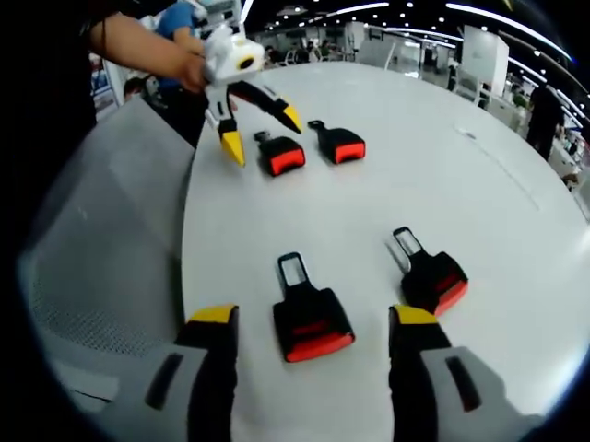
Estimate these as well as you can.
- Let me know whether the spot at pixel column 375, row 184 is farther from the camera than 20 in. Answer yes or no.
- No
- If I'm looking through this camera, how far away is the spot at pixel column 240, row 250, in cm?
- About 18.7 cm
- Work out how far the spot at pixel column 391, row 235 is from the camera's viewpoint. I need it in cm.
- About 17.9 cm
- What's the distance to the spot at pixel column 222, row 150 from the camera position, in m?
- About 0.326 m
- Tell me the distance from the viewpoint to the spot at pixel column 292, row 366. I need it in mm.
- About 117 mm
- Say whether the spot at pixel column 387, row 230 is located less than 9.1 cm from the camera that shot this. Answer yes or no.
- No
